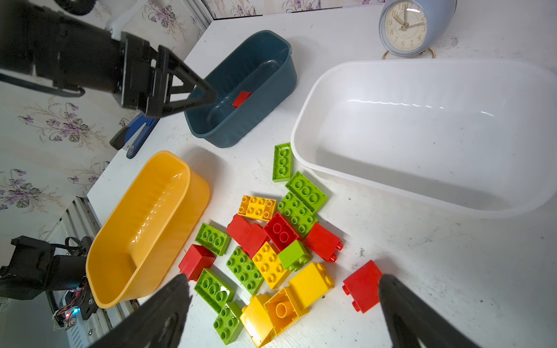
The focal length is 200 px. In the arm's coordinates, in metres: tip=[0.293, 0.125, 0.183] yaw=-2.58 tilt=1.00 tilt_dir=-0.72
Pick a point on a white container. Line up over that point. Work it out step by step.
White container: at (441, 132)
Spot straight below the gripper: (338, 280)
Error right in the picture ≈ 0.154 m
Error up in the picture ≈ 0.160 m
Picture right, in the arm's axes = (cos(yaw), sin(yaw)) = (cos(-2.58), sin(-2.58)) = (-0.846, -0.533)
Picture up, in the arm's axes = (-sin(yaw), cos(yaw)) = (0.533, -0.846)
Move = error right × picture right + error up × picture up = 0.154 × (-0.846, -0.533) + 0.160 × (0.533, -0.846) = (-0.045, -0.217) m
Goal = tip + move = (0.293, 0.125) + (-0.045, -0.217) = (0.248, -0.092) m
Length of the move = √((-0.045)² + (-0.217)²) = 0.222 m
Lined up already (within 0.02 m)? 0.222 ≥ 0.02, so no
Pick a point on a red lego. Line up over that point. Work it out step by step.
Red lego: at (360, 285)
Spot straight below the gripper: (338, 280)
Error right in the picture ≈ 0.027 m
Error up in the picture ≈ -0.004 m
Picture right, in the arm's axes = (cos(yaw), sin(yaw)) = (cos(-2.58), sin(-2.58)) = (-0.846, -0.533)
Picture up, in the arm's axes = (-sin(yaw), cos(yaw)) = (0.533, -0.846)
Move = error right × picture right + error up × picture up = 0.027 × (-0.846, -0.533) + (-0.004) × (0.533, -0.846) = (-0.025, -0.011) m
Goal = tip + move = (0.293, 0.125) + (-0.025, -0.011) = (0.268, 0.114) m
Length of the move = √((-0.025)² + (-0.011)²) = 0.027 m
Lined up already (within 0.02 m)? 0.027 ≥ 0.02, so no
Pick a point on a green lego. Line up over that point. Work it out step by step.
Green lego: at (240, 264)
Spot straight below the gripper: (338, 280)
Error right in the picture ≈ -0.139 m
Error up in the picture ≈ 0.021 m
Picture right, in the arm's axes = (cos(yaw), sin(yaw)) = (cos(-2.58), sin(-2.58)) = (-0.846, -0.533)
Picture up, in the arm's axes = (-sin(yaw), cos(yaw)) = (0.533, -0.846)
Move = error right × picture right + error up × picture up = -0.139 × (-0.846, -0.533) + 0.021 × (0.533, -0.846) = (0.129, 0.056) m
Goal = tip + move = (0.293, 0.125) + (0.129, 0.056) = (0.422, 0.181) m
Length of the move = √(0.129² + 0.056²) = 0.141 m
Lined up already (within 0.02 m)? 0.141 ≥ 0.02, so no
